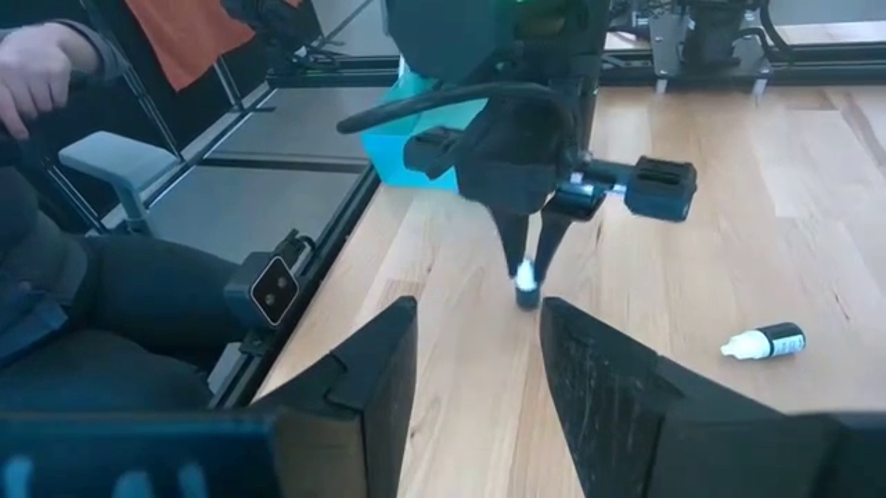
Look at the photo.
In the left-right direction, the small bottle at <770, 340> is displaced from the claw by 20 cm to the right.
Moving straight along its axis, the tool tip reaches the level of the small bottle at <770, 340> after 15 cm.
